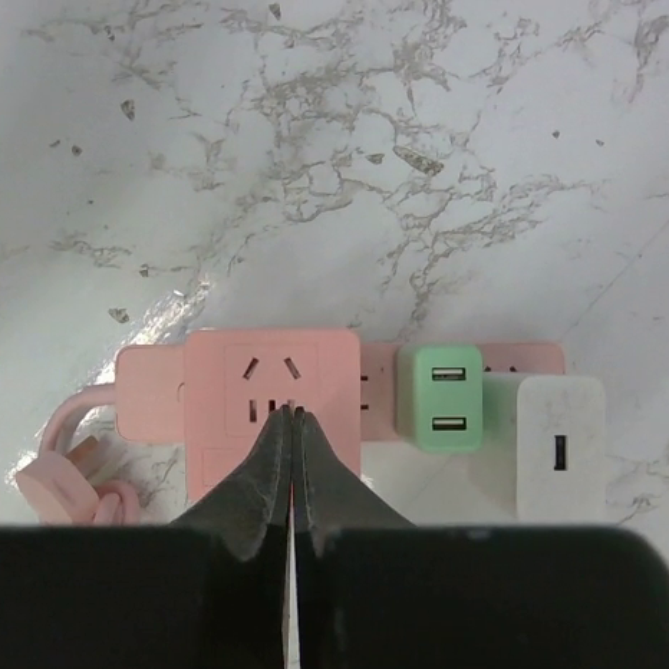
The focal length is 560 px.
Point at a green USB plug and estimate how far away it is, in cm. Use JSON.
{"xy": [438, 376], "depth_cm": 20.5}
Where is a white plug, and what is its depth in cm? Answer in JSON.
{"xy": [543, 419], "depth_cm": 19.4}
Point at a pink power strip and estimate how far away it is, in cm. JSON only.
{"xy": [206, 394], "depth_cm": 18.9}
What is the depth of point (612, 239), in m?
0.28
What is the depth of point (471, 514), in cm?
27.4
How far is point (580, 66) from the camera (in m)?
0.28
